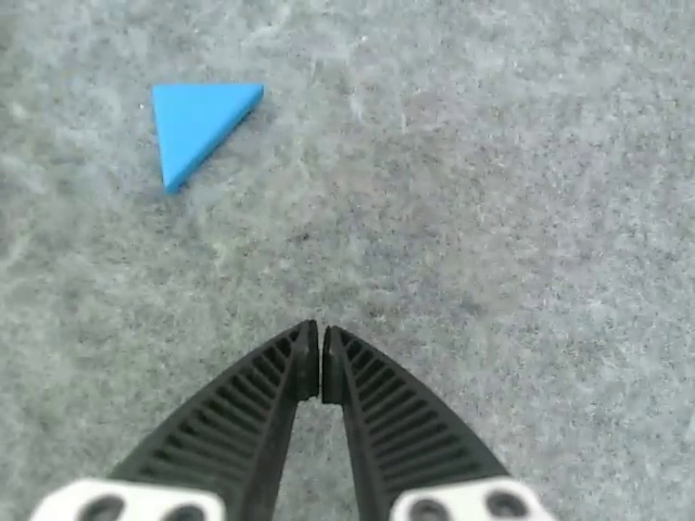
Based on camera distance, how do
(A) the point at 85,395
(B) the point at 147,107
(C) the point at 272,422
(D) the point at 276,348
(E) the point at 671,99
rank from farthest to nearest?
(E) the point at 671,99 → (B) the point at 147,107 → (A) the point at 85,395 → (D) the point at 276,348 → (C) the point at 272,422

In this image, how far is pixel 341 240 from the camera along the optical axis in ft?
0.56

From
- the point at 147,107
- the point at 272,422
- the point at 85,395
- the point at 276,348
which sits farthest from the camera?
the point at 147,107

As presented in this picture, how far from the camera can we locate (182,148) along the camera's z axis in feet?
0.51

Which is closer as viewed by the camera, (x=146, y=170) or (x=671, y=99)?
(x=146, y=170)

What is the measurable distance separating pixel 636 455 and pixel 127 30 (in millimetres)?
237

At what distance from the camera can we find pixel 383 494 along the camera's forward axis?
79mm

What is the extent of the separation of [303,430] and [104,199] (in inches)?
3.73

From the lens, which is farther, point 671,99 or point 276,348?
point 671,99

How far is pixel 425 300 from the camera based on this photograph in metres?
0.18

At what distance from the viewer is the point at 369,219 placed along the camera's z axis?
0.579 ft

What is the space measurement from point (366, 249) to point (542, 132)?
9.6cm

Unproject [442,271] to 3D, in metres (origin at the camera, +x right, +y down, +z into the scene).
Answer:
(0.036, 0.006, 0.180)

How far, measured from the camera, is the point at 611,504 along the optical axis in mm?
178

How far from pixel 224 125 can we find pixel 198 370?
0.258 ft

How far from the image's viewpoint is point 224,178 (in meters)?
0.16

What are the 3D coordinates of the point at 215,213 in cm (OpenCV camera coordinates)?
(-4.2, -1.4, 16.1)

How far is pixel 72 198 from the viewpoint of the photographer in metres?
0.15

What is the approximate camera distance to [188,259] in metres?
0.16

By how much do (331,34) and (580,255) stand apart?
0.429 feet

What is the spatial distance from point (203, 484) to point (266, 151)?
117 millimetres

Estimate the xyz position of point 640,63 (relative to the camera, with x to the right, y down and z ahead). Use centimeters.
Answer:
(13.9, -9.0, 23.2)

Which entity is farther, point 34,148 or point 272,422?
point 34,148
